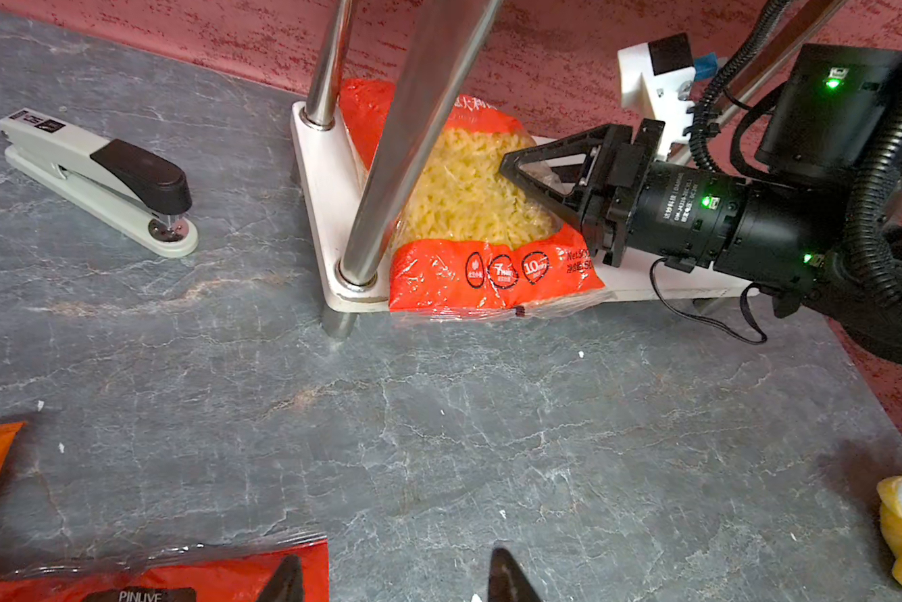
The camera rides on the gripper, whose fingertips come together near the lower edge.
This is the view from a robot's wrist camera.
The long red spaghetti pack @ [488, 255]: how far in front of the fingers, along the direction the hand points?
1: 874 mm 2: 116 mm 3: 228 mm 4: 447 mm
3
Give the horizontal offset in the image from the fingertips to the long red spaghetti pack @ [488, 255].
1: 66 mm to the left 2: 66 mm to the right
2
